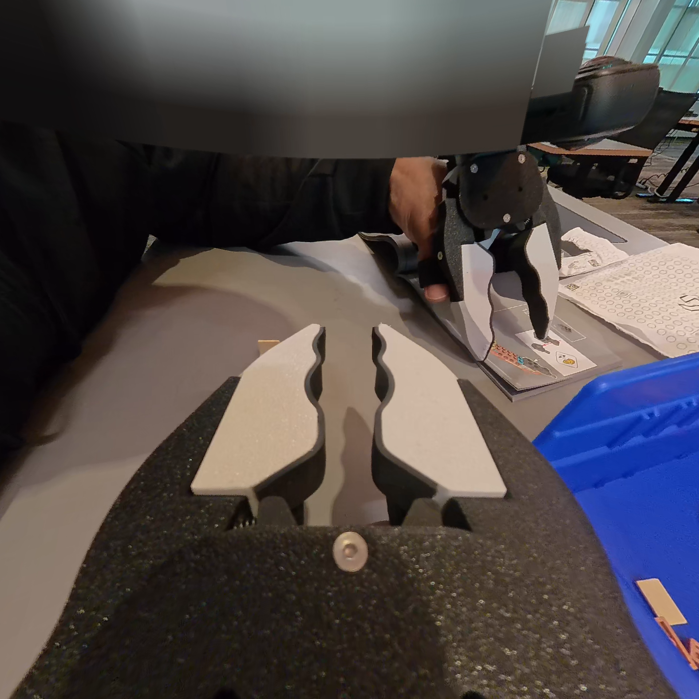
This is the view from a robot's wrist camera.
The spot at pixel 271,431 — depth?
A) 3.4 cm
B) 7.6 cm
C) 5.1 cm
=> B
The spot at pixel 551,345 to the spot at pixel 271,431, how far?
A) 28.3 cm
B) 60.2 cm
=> A
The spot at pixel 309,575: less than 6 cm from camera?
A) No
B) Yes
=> B
